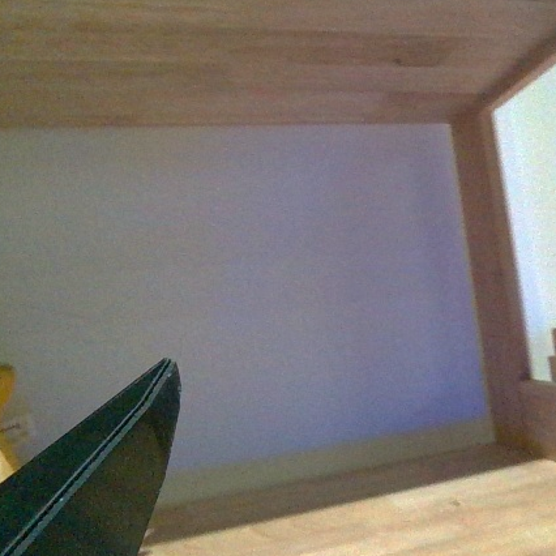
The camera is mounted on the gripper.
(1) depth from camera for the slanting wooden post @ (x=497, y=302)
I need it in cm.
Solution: 60.5 centimeters
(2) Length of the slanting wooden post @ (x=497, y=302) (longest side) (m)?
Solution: 0.388 meters
